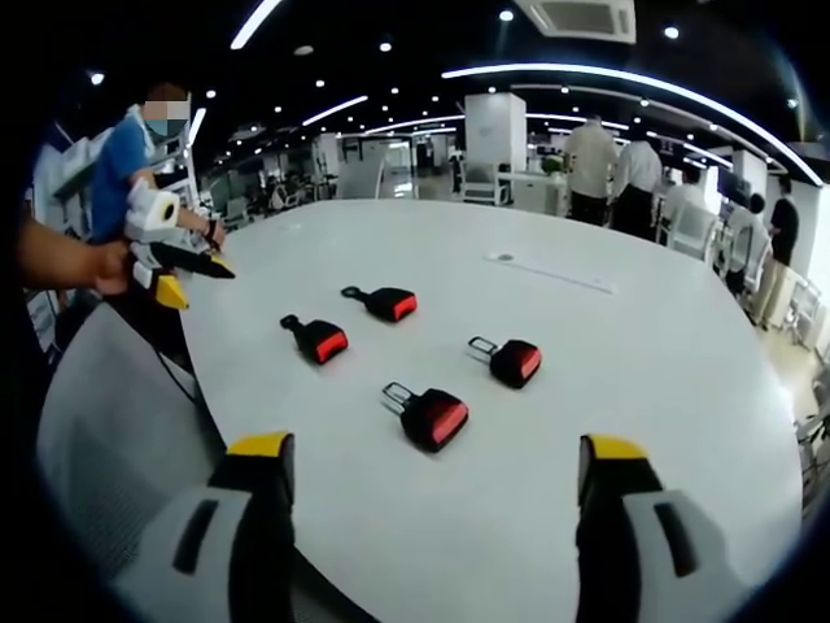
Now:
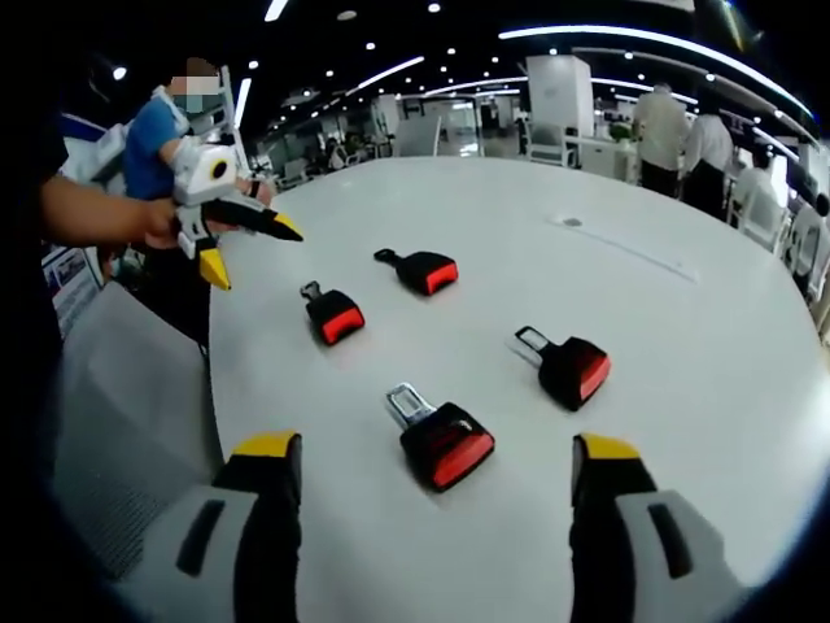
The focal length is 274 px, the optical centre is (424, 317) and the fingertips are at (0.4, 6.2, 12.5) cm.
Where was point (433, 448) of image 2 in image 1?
[427, 417]
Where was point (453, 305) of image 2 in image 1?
[416, 328]
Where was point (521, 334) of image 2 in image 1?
[473, 342]
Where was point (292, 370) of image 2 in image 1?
[290, 385]
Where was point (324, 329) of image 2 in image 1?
[317, 350]
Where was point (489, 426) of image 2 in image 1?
[460, 404]
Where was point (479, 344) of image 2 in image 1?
[441, 352]
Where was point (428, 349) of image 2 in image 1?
[404, 359]
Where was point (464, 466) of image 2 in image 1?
[451, 428]
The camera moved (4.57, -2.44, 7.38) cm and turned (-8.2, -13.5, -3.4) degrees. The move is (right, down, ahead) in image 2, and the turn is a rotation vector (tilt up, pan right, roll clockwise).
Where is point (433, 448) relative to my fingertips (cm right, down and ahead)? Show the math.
Same point in image 1: (427, 417)
Lens distortion: too large to triangulate
Depth ≈ 14.9 cm
Right of the camera ≈ 0.5 cm
Down from the camera ≈ 7.8 cm
From the fingertips = (right, down, depth) − fingertips = (0.5, 7.8, 14.9) − (0.4, 6.2, 12.5) = (0.1, 1.6, 2.4) cm
Between the fingers? no
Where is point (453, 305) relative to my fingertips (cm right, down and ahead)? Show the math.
Same point in image 1: (416, 328)
Lens distortion: small
Without the rotation = (416, 328) rotated by (8.2, 13.5, 3.4) degrees = (482, 290)
Disparity in x = 482 − 453 = 29 px
Pixels from centre = 482 − 424 = 58 px
Depth = (focal length × move right − pixels from centre × move ahead) / disparity = (274 × 4.57 − 58 × 7.38) / 29 = (1252.18 − 428.04) / 29 = 824.14 / 29 = 28.4 cm
Right of the camera = (x − centre x) × depth / focal length = (453 − 424) × 28.4 / 274 = 3.0 cm
Down from the camera = (y − centre y) × depth / focal length = (305 − 317) × 28.4 / 274 = -1.2 cm
From the fingertips = (right, down, depth) − fingertips = (3.0, -1.2, 28.4) − (0.4, 6.2, 12.5) = (2.6, -7.4, 15.9) cm
Between the fingers? no
